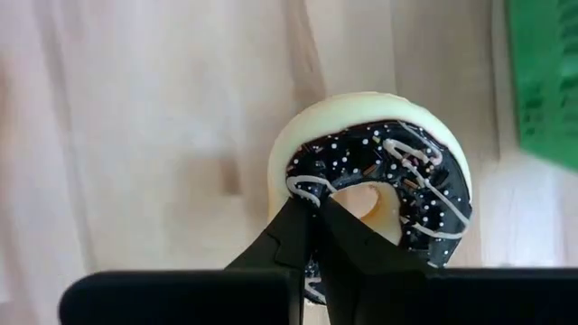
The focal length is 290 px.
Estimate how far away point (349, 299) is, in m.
0.065
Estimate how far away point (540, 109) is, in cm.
13.9
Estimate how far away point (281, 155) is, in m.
0.100
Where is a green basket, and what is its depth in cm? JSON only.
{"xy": [543, 19], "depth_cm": 12.8}
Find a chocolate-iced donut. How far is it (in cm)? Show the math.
Pixel: (384, 144)
Opposite edges: (277, 139), (470, 198)
Span in the image = √((470 − 277)² + (198 − 139)²) = 202 px
Physical span ≈ 7.1 cm
Depth = focal length × physical span ÷ span in the image = 290 × 7.1 ÷ 202 = 10.2 cm
